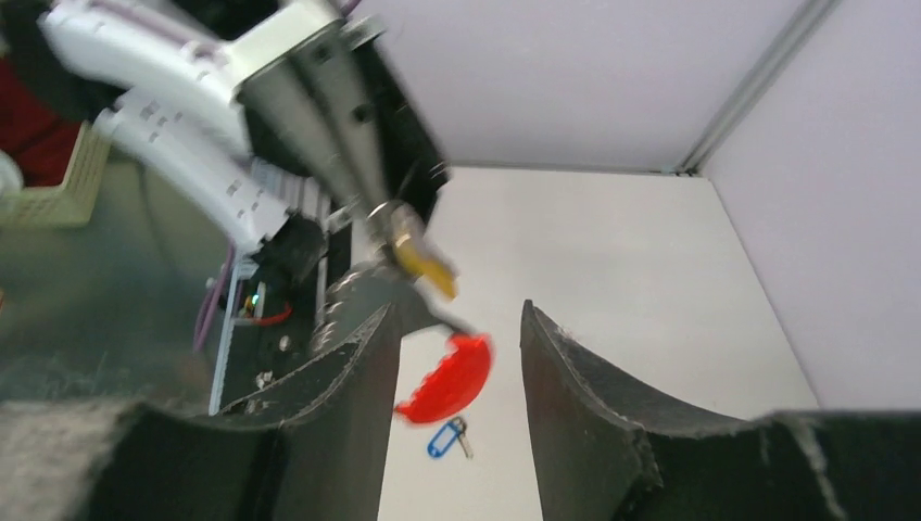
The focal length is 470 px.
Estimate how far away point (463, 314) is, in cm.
69.7
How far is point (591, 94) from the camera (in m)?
0.819
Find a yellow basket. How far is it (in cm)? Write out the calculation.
Position in the image: (59, 205)
Opposite edges: (24, 226), (109, 152)
Apparent span = sqrt((109 - 24)^2 + (226 - 152)^2) = 113 px
Actual span ≈ 15.5 cm
Distance = focal length * actual span / apparent span = 470 * 15.5 / 113 = 64.5 cm
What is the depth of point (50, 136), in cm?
69.3
